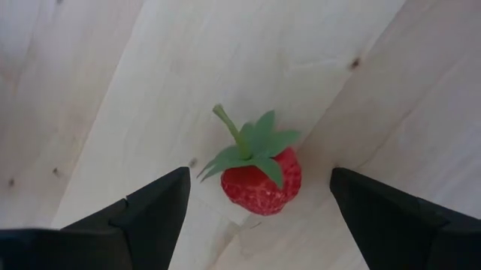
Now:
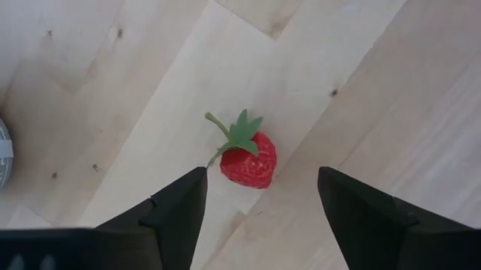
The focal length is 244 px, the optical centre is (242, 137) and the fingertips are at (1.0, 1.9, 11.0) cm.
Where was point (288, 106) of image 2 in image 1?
[292, 85]
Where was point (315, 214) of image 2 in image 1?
[330, 223]
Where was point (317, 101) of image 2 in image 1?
[332, 76]
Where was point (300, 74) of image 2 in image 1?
[305, 39]
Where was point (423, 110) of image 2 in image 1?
out of view
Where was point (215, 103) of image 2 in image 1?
[193, 86]
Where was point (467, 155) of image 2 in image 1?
out of view
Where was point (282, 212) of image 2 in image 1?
[286, 223]
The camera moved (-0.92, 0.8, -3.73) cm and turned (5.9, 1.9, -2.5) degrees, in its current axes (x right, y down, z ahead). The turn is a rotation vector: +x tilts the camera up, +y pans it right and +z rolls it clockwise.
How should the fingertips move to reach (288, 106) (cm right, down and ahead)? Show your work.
In image 1: (292, 85)
Lens distortion: small
Without the rotation = (292, 85) rotated by (-5.9, -1.9, 2.5) degrees = (285, 113)
Disparity in y = 113 - 106 = 7 px, too small to triangulate
Depth by eye ~ 14.4 cm
Right of the camera = (x - centre x) * depth / focal length = (288 - 242) * 14.4 / 244 = 2.7 cm
Down from the camera = (y - centre y) * depth / focal length = (106 - 137) * 14.4 / 244 = -1.8 cm
From the fingertips = (right, down, depth) - fingertips = (2.7, -1.8, 14.4) - (1.0, 1.9, 11.0) = (1.7, -3.7, 3.4) cm
Between the fingers? no
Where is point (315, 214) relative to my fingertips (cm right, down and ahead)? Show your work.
In image 1: (330, 223)
Lens distortion: small
Without the rotation = (330, 223) rotated by (-5.9, -1.9, 2.5) degrees = (320, 255)
Disparity in y = 255 - 214 = 41 px
Pixels from centre = 255 - 137 = 118 px
Depth = (focal length * move down - pixels from centre * move ahead) / disparity = (244 * 0.8 - 118 * (-3.73)) / 41 = (195.2 - (-440.14)) / 41 = 635.34 / 41 = 15.5 cm
Right of the camera = (x - centre x) * depth / focal length = (315 - 242) * 15.5 / 244 = 4.6 cm
Down from the camera = (y - centre y) * depth / focal length = (214 - 137) * 15.5 / 244 = 4.9 cm
From the fingertips = (right, down, depth) - fingertips = (4.6, 4.9, 15.5) - (1.0, 1.9, 11.0) = (3.6, 3.0, 4.5) cm
Between the fingers? no
